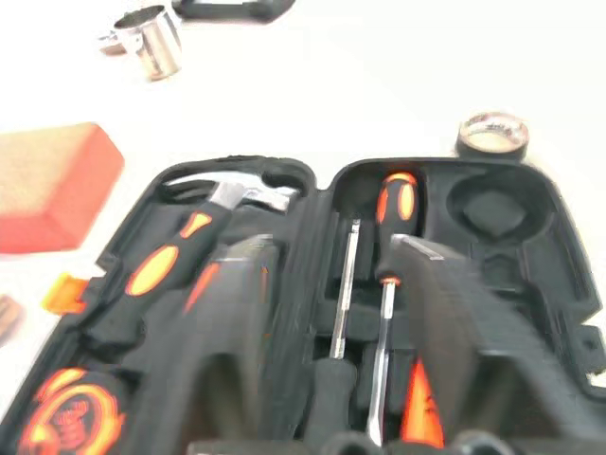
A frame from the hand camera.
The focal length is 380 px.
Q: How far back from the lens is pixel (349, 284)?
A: 21.6 cm
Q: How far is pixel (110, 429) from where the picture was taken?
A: 18.5 cm
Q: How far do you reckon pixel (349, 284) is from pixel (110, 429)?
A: 14.4 cm
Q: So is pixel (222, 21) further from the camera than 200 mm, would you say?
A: yes
